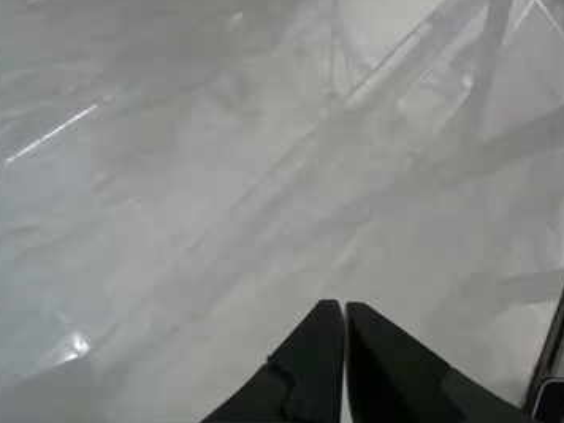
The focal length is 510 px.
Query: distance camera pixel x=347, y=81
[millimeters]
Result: Roughly 317 millimetres.
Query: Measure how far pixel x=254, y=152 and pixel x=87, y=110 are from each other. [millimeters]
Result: Roughly 81 millimetres.
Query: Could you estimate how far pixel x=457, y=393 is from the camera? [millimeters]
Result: About 64 millimetres from the camera.
